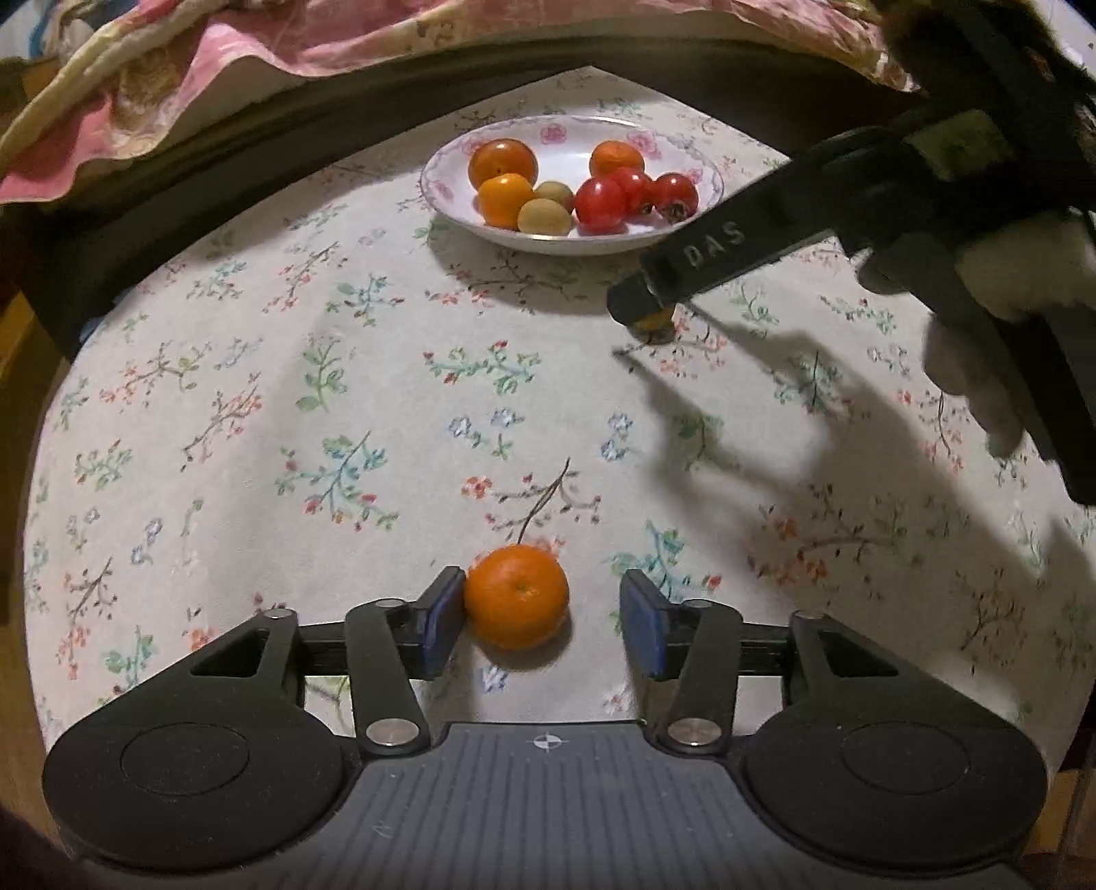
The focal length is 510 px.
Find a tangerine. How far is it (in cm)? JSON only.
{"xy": [518, 598], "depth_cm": 13.8}
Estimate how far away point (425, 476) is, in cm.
19.4
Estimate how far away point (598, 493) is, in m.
0.190
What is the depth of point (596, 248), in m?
0.238
